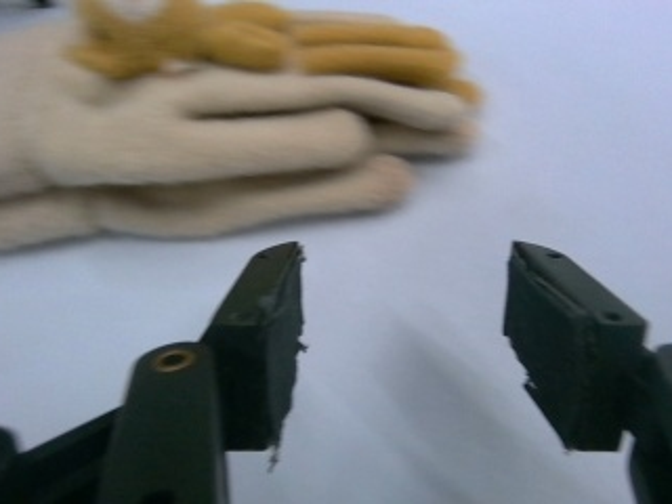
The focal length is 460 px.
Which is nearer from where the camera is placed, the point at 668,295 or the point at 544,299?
the point at 544,299

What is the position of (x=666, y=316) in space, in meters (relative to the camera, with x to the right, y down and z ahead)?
(0.105, 0.020, 0.137)

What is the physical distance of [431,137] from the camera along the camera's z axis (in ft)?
0.555

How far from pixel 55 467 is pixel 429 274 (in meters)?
0.118

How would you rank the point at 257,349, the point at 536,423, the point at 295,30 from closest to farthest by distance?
the point at 257,349
the point at 536,423
the point at 295,30

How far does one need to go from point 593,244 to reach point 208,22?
148 mm

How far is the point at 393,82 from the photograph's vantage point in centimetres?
15.8

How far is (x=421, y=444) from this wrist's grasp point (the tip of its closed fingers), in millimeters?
51

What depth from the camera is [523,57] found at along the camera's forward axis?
0.702ft

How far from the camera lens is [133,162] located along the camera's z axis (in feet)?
0.466

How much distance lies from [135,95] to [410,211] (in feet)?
0.326

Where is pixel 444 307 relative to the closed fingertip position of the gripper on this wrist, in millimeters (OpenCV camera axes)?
(19, 12, 36)

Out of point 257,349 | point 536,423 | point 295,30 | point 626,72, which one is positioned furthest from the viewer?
point 626,72

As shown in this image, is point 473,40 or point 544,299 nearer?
point 544,299

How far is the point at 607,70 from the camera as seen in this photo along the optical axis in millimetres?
204

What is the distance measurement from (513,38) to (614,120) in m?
0.070

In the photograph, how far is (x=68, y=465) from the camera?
0.061 m

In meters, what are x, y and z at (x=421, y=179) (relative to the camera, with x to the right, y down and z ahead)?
(0.034, -0.028, 0.177)

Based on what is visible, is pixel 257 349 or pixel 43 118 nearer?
pixel 257 349

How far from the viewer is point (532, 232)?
6.29 inches

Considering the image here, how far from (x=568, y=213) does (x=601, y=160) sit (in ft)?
0.107

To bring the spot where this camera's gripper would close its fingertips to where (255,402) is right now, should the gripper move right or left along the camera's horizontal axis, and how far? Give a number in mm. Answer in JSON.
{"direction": "left", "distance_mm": 29}

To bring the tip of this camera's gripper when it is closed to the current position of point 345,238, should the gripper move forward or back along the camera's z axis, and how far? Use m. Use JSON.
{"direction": "forward", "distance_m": 0.055}

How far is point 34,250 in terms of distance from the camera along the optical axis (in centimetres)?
17.6

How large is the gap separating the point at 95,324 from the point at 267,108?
92mm

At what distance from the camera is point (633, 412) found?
6.6 centimetres

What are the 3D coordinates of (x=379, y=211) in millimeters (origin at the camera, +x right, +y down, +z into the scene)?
(16, -15, 171)
